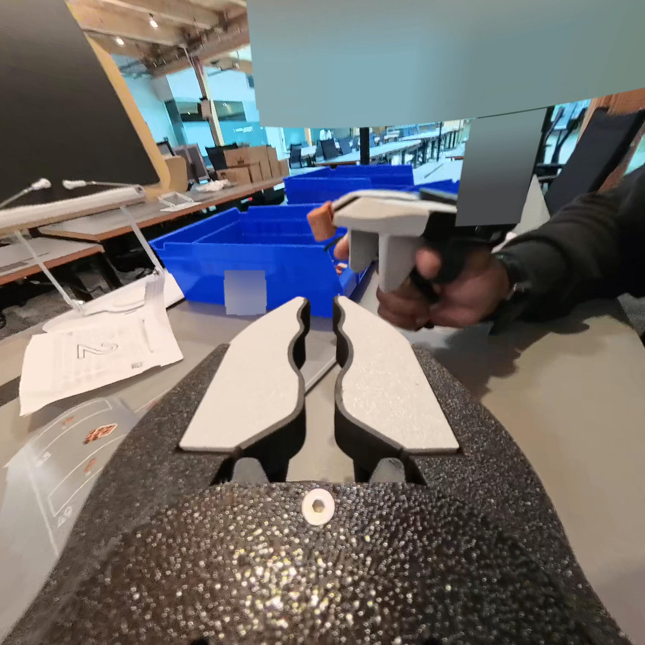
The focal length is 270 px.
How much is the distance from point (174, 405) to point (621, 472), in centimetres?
Roughly 26.5 cm.

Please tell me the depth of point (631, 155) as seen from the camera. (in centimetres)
Roughly 102.0 cm.

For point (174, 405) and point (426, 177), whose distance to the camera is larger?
Point (426, 177).

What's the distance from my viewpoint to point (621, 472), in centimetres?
Roughly 17.5 cm.

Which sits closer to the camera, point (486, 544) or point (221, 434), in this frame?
Point (486, 544).

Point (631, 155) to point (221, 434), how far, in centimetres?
Roughly 166.1 cm.

